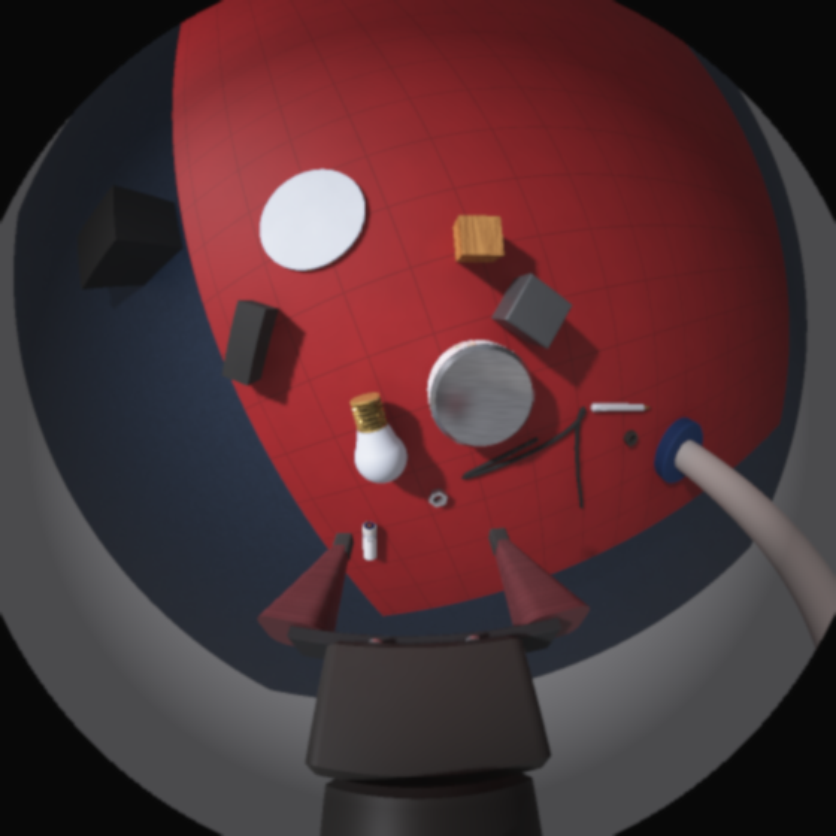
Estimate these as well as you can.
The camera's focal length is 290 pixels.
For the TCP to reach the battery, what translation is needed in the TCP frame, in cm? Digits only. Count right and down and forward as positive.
[-5.3, 11.1, 10.9]
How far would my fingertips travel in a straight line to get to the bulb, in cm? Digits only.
9.3
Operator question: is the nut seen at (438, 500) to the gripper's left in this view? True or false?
false
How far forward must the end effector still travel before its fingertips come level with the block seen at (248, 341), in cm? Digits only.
9.4
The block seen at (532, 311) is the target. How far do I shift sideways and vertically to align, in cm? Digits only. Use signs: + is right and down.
[8.0, -12.3]
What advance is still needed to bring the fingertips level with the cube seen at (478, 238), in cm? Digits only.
8.8
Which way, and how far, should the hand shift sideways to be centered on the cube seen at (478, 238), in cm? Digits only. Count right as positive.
4.2
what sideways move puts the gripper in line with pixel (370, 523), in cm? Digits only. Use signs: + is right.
-5.2
